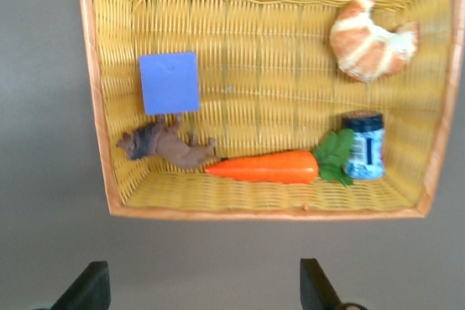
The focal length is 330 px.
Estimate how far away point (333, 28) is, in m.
0.371
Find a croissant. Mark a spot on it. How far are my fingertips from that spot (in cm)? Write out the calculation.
Where the fingertips would meet: pixel (206, 264), depth ≈ 16.4 cm
Croissant: pixel (371, 39), depth ≈ 35.8 cm
Forward = object depth - fingertip depth = 35.8 - 16.4 = 19.4 cm
Right of the fingertips ≈ 17.0 cm
Down from the fingertips ≈ -17.8 cm
Straight-line distance = √(forward² + right² + down²) = √(19.4² + 17.0² + (-17.8)²) = 31.3 cm
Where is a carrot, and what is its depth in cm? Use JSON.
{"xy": [263, 167], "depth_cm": 41.5}
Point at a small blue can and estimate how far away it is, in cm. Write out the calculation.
Position in the image: (365, 144)
Edge pixels: (363, 116), (364, 179)
Apparent span = √((364 - 363)² + (179 - 116)²) = 63 px
Real span ≈ 7.8 cm
Depth = focal length · real span / apparent span = 330 · 7.8 / 63 = 40.9 cm
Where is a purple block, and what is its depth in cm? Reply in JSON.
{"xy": [170, 83], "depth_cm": 34.6}
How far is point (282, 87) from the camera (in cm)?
41.6
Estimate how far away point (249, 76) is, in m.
0.410
